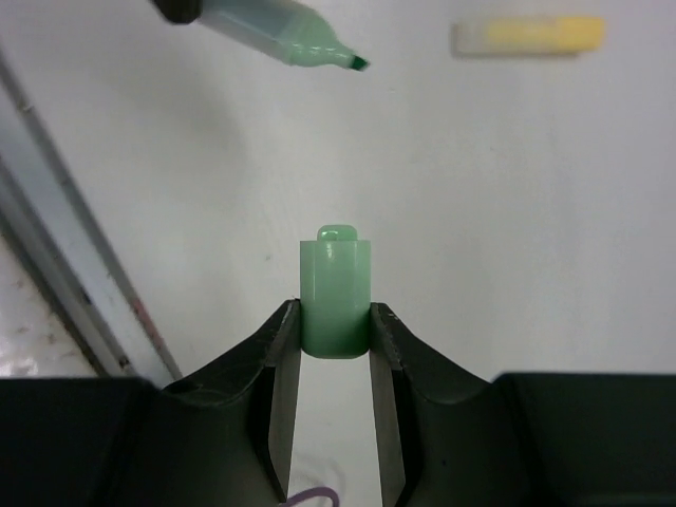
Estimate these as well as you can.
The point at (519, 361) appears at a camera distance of 16 inches.
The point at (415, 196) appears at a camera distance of 13 inches.
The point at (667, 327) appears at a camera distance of 18 inches.
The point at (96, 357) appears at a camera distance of 12 inches.
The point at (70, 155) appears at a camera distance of 10 inches.
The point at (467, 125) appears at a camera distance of 12 inches.
